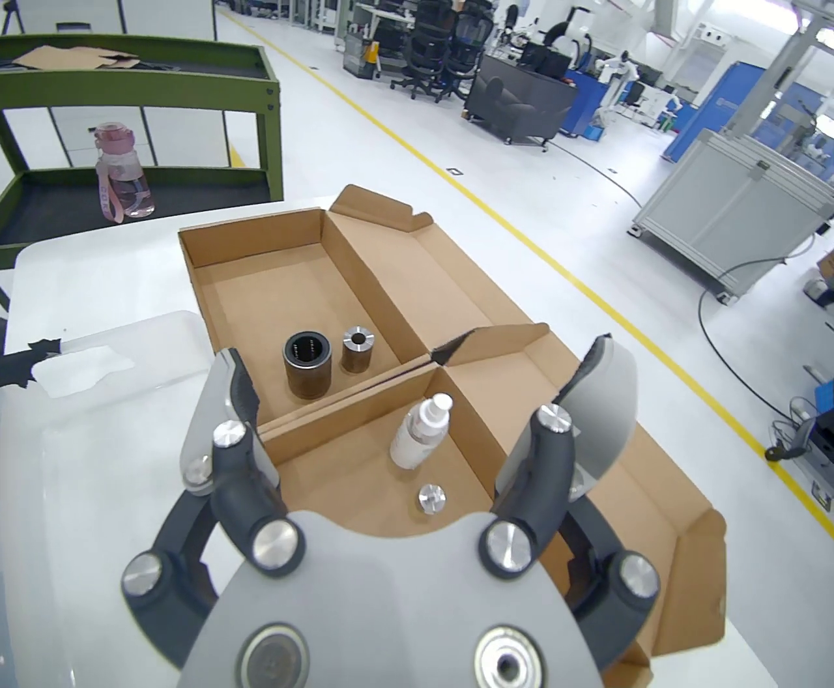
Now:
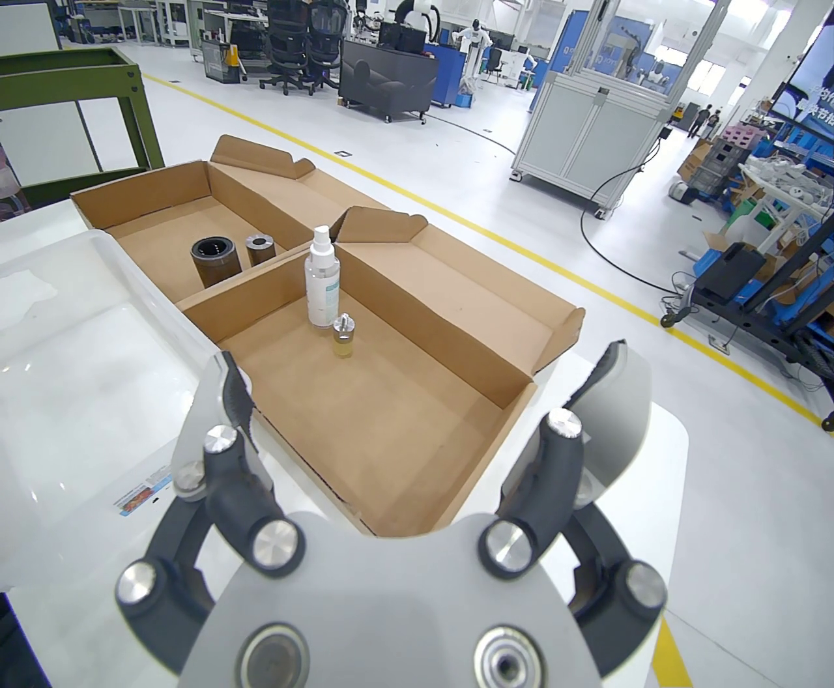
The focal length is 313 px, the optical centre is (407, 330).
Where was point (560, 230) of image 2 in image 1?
[674, 308]
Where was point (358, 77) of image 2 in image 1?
[489, 93]
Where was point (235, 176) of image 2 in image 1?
[349, 237]
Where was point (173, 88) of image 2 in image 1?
[311, 74]
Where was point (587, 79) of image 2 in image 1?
[746, 148]
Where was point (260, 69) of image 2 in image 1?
[394, 68]
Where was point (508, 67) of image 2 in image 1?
[648, 104]
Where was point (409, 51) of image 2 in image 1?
[549, 75]
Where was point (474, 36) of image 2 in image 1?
[619, 67]
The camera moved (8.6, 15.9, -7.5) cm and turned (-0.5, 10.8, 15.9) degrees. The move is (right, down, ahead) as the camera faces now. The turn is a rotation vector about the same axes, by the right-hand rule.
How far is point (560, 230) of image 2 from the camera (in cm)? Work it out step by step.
Same point in image 1: (674, 308)
Lens distortion: too large to triangulate
Depth: about 224.9 cm
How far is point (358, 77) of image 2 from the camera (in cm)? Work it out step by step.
Same point in image 1: (489, 93)
Lens distortion: too large to triangulate
Depth: about 316.1 cm
